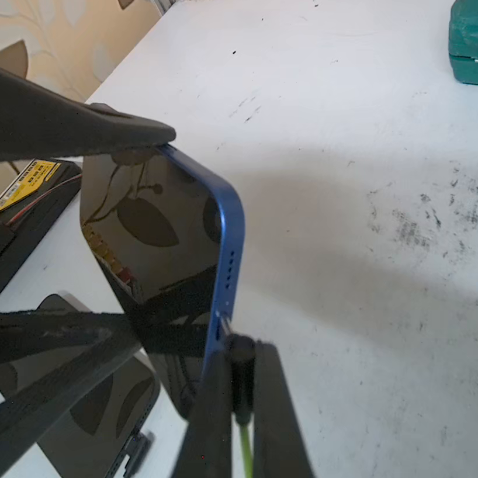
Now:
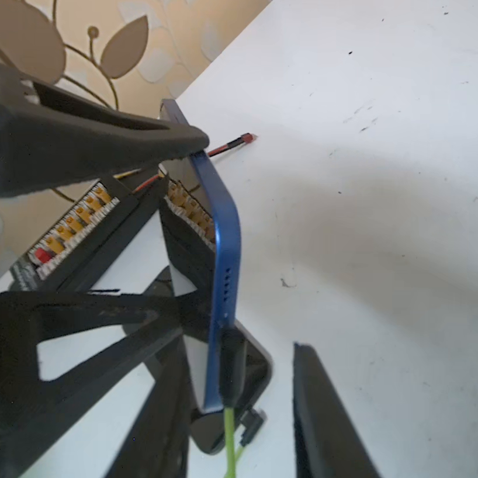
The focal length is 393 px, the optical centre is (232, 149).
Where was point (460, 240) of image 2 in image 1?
[338, 204]
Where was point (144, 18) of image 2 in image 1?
[20, 43]
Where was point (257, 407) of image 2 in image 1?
[145, 429]
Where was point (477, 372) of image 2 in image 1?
[361, 328]
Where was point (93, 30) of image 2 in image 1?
out of view
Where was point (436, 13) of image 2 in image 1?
[308, 7]
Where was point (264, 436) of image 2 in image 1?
[152, 460]
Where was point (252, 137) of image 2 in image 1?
hidden
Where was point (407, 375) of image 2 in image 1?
[296, 349]
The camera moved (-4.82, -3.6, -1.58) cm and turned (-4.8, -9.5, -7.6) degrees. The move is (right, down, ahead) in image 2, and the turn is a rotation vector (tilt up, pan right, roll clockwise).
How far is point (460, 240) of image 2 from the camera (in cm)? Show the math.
Same point in image 1: (338, 204)
Lens distortion: small, but non-square pixels can throw off triangulation
Depth by eye ≈ 29.2 cm
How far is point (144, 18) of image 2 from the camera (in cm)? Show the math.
Same point in image 1: (20, 43)
Lens distortion: small, but non-square pixels can throw off triangulation
Depth by eye ≈ 62.5 cm
